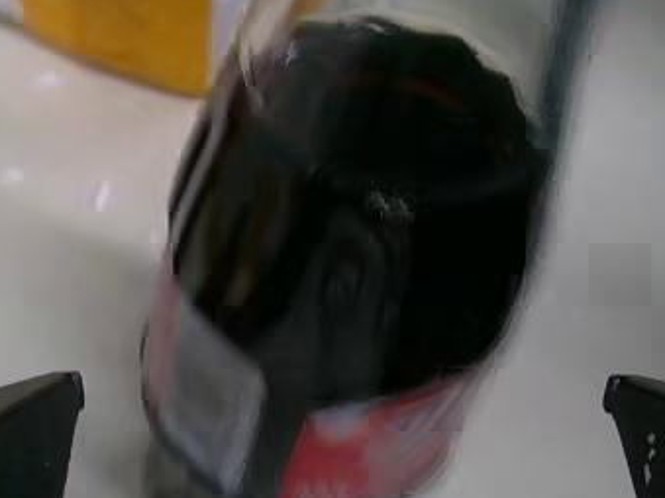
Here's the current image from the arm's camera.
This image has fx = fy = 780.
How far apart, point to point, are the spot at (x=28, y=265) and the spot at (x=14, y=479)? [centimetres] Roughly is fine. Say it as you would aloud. Fifteen centimetres
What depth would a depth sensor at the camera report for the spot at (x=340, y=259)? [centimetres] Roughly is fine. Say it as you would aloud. Nine centimetres
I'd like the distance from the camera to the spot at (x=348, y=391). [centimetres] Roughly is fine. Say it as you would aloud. Ten centimetres
